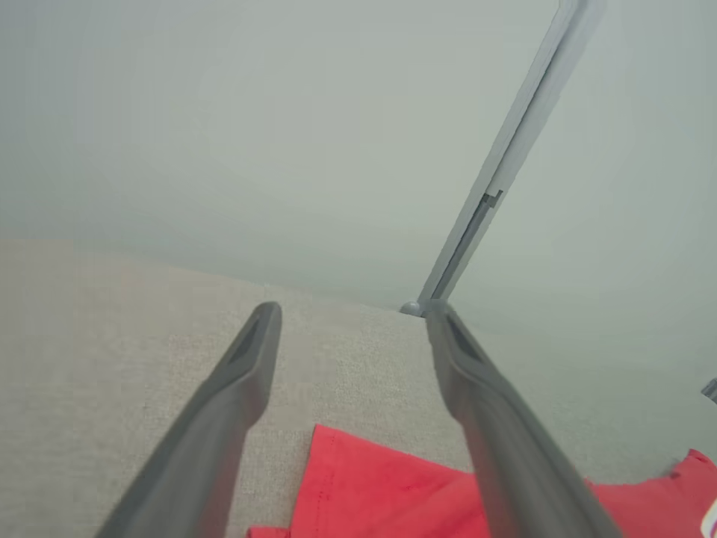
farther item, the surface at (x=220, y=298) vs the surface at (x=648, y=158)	surface at (x=648, y=158)
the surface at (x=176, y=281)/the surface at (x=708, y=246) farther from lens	surface at (x=708, y=246)
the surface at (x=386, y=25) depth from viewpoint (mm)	476
